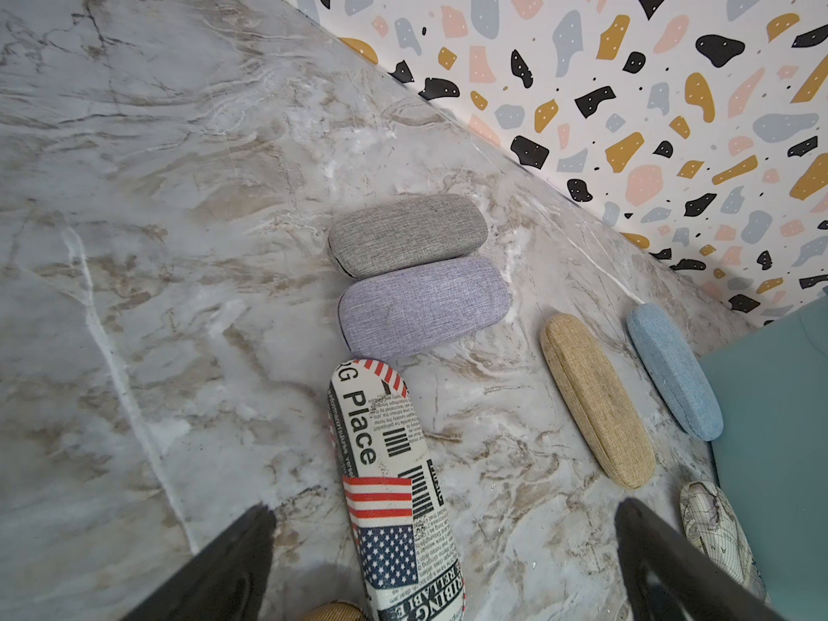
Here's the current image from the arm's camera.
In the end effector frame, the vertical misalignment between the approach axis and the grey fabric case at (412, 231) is 0.021 metres up.
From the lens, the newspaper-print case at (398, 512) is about 0.201 metres away.
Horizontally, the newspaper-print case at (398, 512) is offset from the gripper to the left.
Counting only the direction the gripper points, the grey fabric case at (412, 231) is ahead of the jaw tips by 0.228 metres.
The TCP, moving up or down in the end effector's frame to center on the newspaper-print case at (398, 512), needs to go 0.094 metres down.
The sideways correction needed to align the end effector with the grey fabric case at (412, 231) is 0.025 metres to the left.
